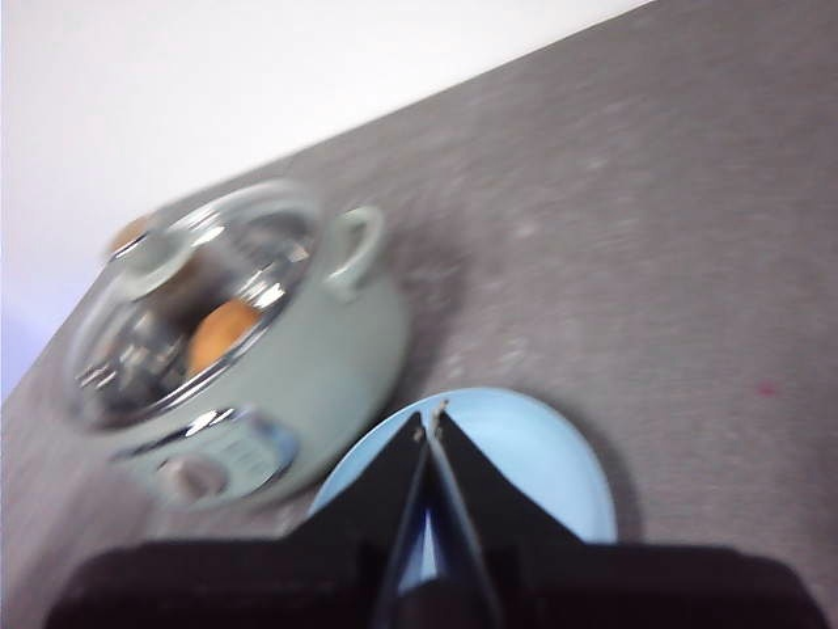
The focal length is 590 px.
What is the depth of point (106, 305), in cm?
49.3
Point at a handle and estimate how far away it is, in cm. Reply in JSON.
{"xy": [345, 281], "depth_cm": 38.4}
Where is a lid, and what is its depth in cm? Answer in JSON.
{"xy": [242, 248], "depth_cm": 49.6}
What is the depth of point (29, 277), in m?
1.161
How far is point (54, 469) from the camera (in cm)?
63.7
